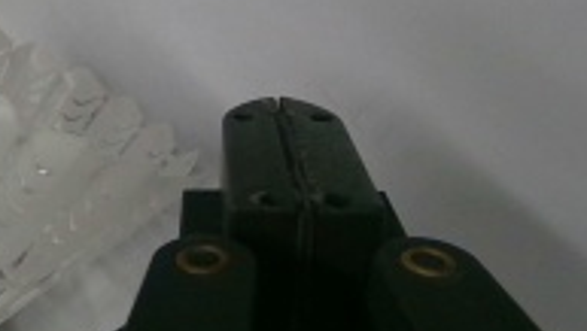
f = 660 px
**Question:** Please estimate how far the spot at pixel 156,256 lies from the spot at pixel 479,59. Answer in millimeters. A rough figure will do. Leave out the unit.
**Answer:** 89

**Question:** How far from the camera would you say the spot at pixel 156,256 is? Answer in millimeters. A rough figure will do. Leave out the unit.
**Answer:** 72

**Question:** Compute the depth of the spot at pixel 184,326 in camera coordinates. Answer in millimeters. A rough figure will do. Leave out the unit.
**Answer:** 62

**Question:** I'd like to know which is nearer the camera: the spot at pixel 260,144 or the spot at pixel 479,59.
**Answer:** spot at pixel 260,144

